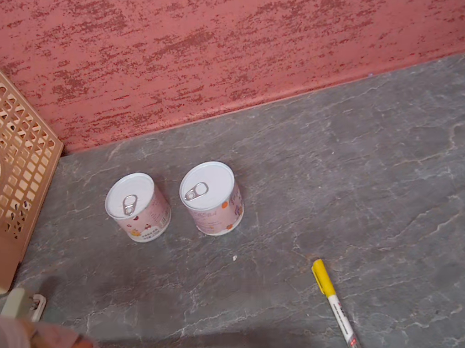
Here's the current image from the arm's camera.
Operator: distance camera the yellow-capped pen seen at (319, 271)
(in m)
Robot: Roughly 0.353 metres.
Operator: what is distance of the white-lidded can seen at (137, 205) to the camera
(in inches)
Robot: Roughly 16.5 inches.
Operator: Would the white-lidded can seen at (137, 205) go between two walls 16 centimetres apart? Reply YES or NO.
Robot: YES.
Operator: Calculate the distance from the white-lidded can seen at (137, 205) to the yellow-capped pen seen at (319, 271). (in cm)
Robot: Roughly 24.8 centimetres.
